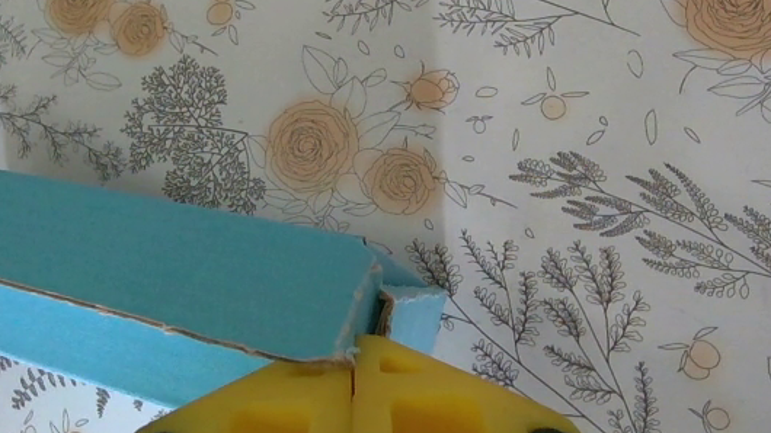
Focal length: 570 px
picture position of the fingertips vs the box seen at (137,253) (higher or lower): lower
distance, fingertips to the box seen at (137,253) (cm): 4.1
